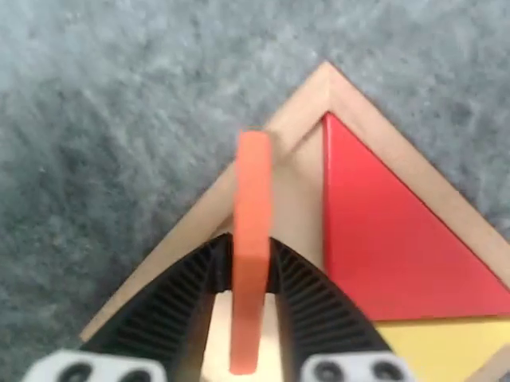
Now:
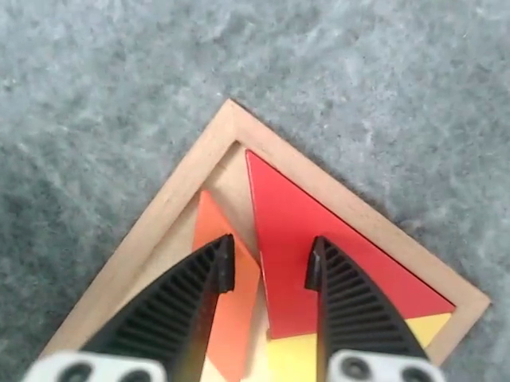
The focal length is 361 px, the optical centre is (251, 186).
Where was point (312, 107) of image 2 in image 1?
[413, 79]
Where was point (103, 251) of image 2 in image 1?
[162, 219]
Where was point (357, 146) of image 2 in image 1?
[456, 130]
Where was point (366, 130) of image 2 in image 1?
[470, 113]
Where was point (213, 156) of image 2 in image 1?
[298, 125]
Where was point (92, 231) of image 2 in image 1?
[154, 196]
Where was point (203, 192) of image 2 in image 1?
[281, 166]
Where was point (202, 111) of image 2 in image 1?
[288, 73]
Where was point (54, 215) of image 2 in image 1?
[112, 174]
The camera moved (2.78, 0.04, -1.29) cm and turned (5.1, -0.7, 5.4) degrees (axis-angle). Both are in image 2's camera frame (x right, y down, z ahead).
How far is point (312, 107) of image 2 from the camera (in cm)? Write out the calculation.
In image 1: (413, 79)
Lens distortion: small
With the camera's turn undone = (413, 79) rotated by (-5.1, 0.7, -5.4) degrees = (405, 98)
Shift in x = 405 − 312 = 93 px
Pixels from centre = 405 − 251 = 154 px
Depth = (focal length × move right − pixels from centre × move ahead) ÷ shift = (361 × 2.78 − 154 × (-1.29)) ÷ 93 = (1003.58 − (-198.66)) ÷ 93 = 1202.24 ÷ 93 = 12.9 cm
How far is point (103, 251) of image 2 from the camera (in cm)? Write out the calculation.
In image 1: (162, 219)
Lens distortion: small
With the camera's turn undone = (162, 219) rotated by (-5.1, 0.7, -5.4) degrees = (171, 260)
Shift in x = 171 − 103 = 68 px
Pixels from centre = 171 − 251 = -80 px
Depth = (focal length × move right − pixels from centre × move ahead) ÷ shift = (361 × 2.78 − (-80) × (-1.29)) ÷ 68 = (1003.58 − 103.2) ÷ 68 = 900.38 ÷ 68 = 13.2 cm
